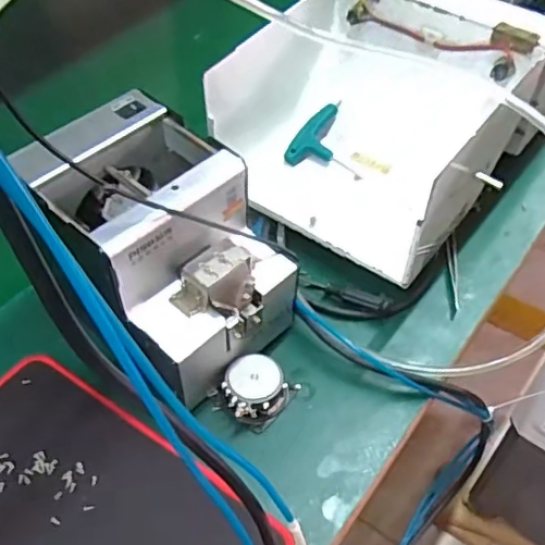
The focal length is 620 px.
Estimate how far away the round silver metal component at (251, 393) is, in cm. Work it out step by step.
Edges: (276, 361), (230, 416)
Physical span ≈ 5.7 cm
Span in the image = √((276 - 230)² + (416 - 361)²) = 72 px
Depth = focal length × physical span / span in the image = 620 × 5.7 / 72 = 49.1 cm
